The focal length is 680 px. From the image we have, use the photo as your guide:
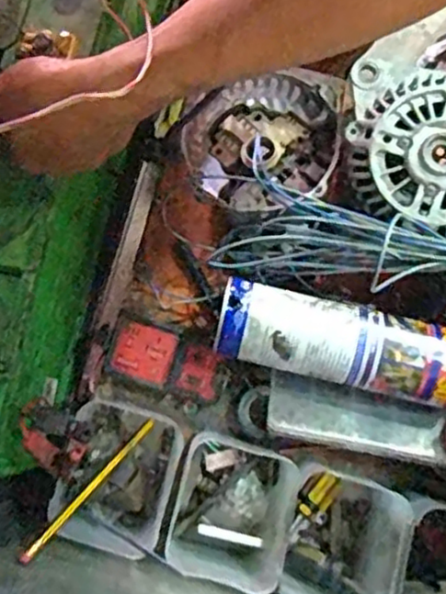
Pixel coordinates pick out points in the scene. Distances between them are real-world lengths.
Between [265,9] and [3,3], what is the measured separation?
1.031ft

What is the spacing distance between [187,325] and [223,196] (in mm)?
123

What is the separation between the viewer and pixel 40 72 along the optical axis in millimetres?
390

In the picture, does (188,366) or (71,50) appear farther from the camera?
(188,366)

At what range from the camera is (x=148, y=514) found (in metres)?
0.606

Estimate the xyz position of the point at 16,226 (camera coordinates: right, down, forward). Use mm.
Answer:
(-157, -54, 503)

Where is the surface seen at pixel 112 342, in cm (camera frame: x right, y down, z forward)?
(-10.1, 4.0, 62.1)

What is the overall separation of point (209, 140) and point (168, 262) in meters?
0.121

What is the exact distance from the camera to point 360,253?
1.840ft

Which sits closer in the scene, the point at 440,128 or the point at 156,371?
the point at 440,128

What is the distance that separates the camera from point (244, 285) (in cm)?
56.8

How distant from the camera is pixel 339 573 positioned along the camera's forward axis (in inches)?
23.28

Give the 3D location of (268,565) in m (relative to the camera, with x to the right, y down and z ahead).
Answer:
(0.033, 0.203, 0.556)

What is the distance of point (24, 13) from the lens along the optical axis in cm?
53.3

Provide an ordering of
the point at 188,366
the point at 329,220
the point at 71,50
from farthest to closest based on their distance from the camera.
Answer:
the point at 188,366
the point at 329,220
the point at 71,50

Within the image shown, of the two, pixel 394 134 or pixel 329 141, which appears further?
pixel 329 141

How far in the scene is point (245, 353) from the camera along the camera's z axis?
562 mm

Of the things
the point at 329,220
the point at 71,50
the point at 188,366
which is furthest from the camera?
the point at 188,366

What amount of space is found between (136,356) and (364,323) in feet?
0.658

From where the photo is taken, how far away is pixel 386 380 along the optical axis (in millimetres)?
560

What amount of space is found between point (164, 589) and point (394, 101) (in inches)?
16.42

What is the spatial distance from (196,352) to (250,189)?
154 mm

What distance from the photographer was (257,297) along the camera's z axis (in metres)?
0.562
